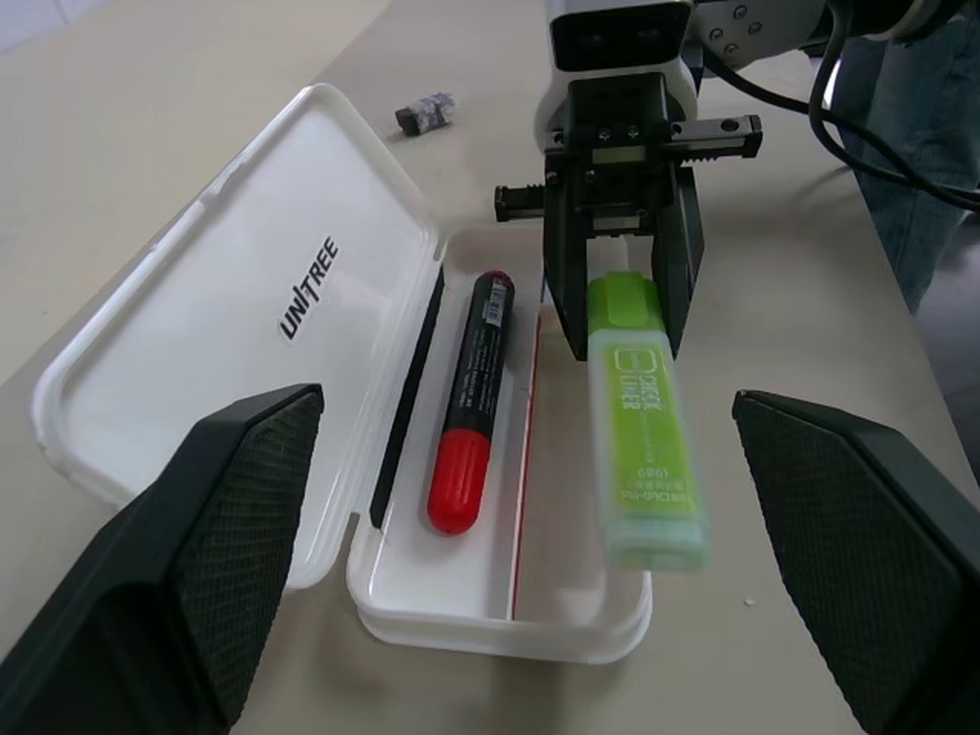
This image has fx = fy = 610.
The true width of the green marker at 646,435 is 2.4 centimetres.
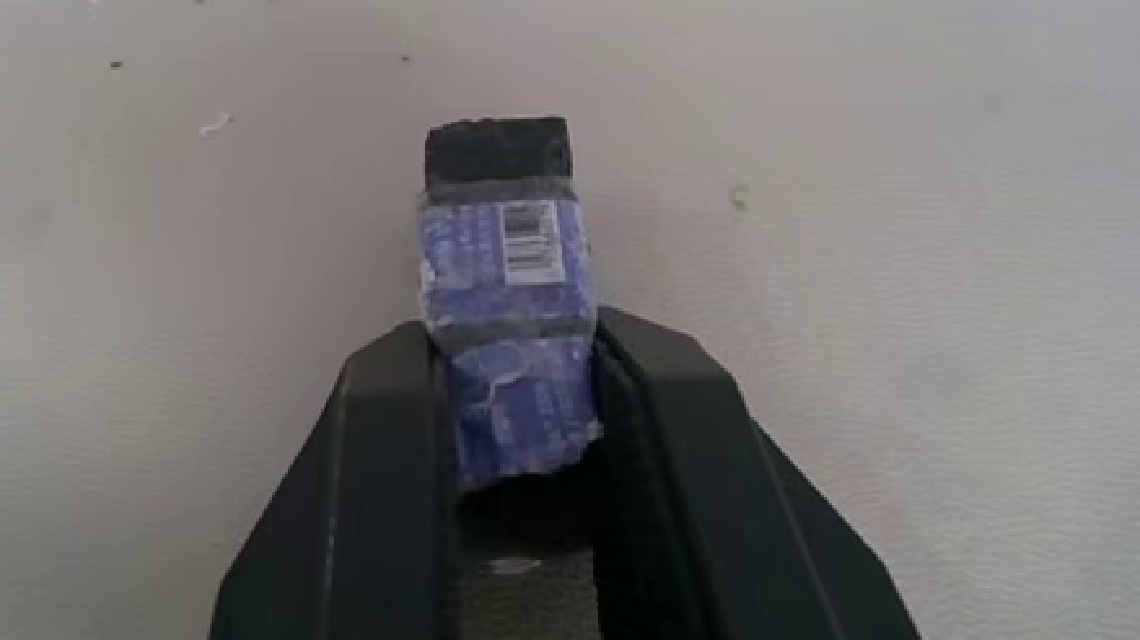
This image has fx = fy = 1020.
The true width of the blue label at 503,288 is 1.2 centimetres.
